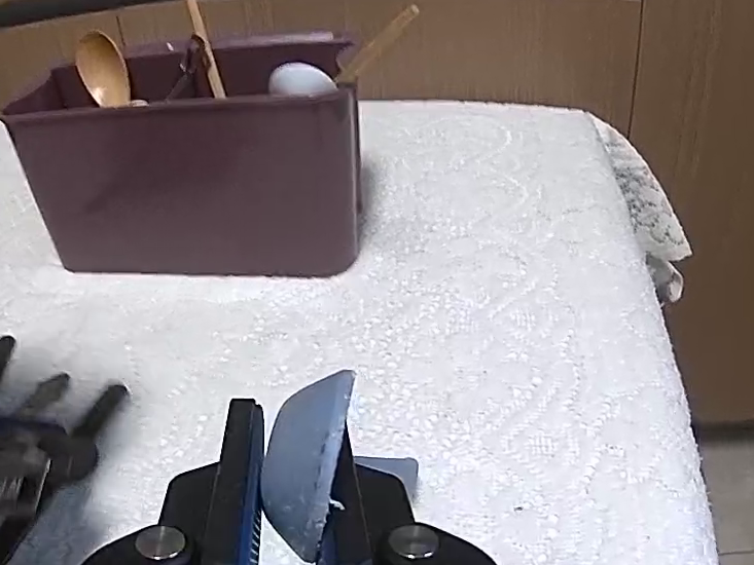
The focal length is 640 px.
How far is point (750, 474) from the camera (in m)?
0.676
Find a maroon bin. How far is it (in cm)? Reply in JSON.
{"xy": [246, 184], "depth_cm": 30.8}
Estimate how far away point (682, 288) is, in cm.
50.0
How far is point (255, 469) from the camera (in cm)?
9.7
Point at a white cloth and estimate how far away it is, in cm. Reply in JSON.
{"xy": [497, 314], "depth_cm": 29.8}
